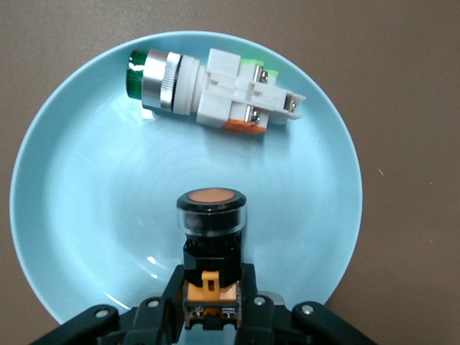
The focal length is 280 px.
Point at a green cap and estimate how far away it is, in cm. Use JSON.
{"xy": [134, 72], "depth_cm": 12.4}
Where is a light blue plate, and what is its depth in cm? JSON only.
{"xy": [103, 172], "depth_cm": 15.2}
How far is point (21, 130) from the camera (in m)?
0.146
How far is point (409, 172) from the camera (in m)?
0.184
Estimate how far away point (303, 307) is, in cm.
10.9
